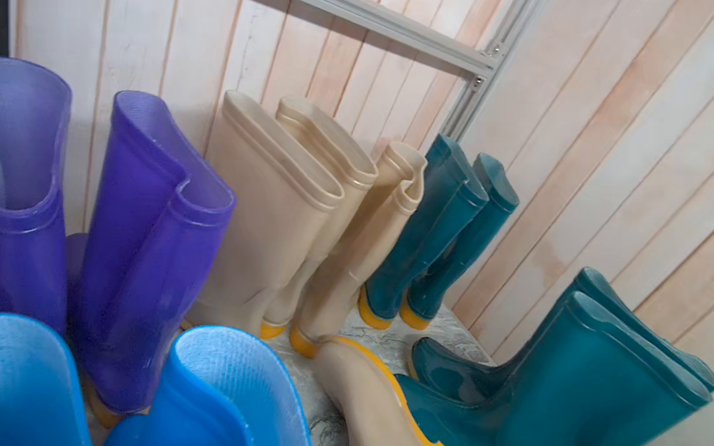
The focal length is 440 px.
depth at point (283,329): 58.5 cm.
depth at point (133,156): 33.6 cm.
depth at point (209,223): 30.1 cm.
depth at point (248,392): 21.3 cm.
